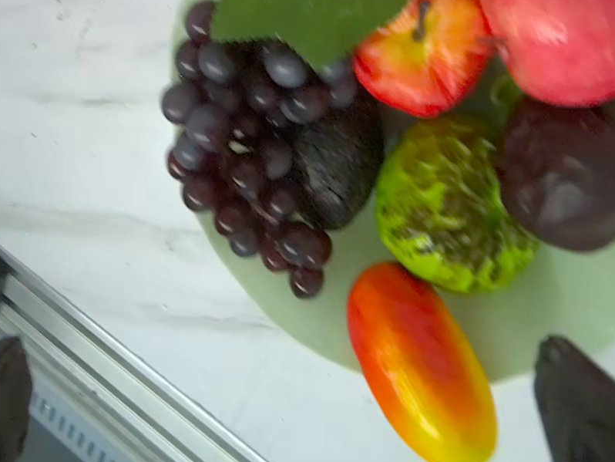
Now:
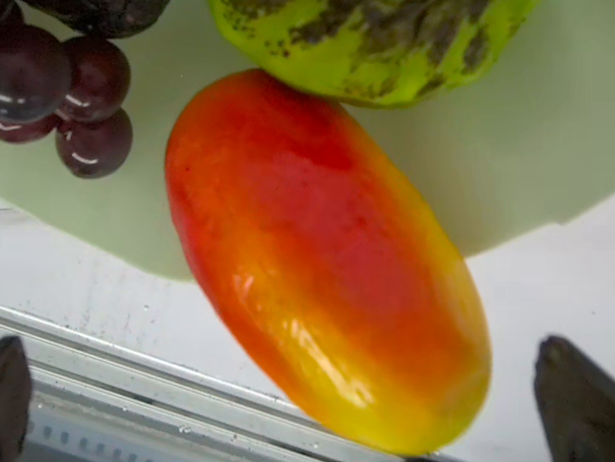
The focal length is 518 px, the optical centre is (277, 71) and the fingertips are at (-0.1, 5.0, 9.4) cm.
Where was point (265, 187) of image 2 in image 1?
[396, 313]
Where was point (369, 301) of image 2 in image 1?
[437, 375]
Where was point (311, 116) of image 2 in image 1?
[418, 287]
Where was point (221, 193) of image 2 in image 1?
[377, 311]
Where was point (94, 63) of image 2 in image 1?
[320, 243]
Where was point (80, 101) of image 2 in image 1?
[312, 259]
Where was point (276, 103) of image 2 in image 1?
[404, 278]
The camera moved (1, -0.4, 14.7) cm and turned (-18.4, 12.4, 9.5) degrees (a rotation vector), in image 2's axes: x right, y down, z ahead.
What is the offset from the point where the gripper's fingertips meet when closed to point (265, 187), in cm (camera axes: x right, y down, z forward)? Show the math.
In image 1: (396, 313)
Lens distortion: small, but non-square pixels can throw off triangulation
Depth ~ 9.0 cm
Right of the camera = (x - centre x) * depth / focal length = (265 - 277) * 9.0 / 518 = -0.2 cm
Down from the camera = (y - centre y) * depth / focal length = (187 - 71) * 9.0 / 518 = 2.0 cm
Offset = (right, down, depth) - fingertips = (-0.2, 2.0, 9.0) - (-0.1, 5.0, 9.4) = (-0.1, -3.0, -0.4) cm
If I closed now, would that point be between the fingertips? no
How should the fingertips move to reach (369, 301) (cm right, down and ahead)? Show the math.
In image 1: (437, 375)
Lens distortion: small, but non-square pixels can throw off triangulation
Depth ~ 8.5 cm
Right of the camera ~ 1.5 cm
Down from the camera ~ 3.5 cm
Offset = (right, down, depth) - fingertips = (1.5, 3.5, 8.5) - (-0.1, 5.0, 9.4) = (1.6, -1.5, -0.9) cm
If I closed now, would that point be between the fingertips? maybe
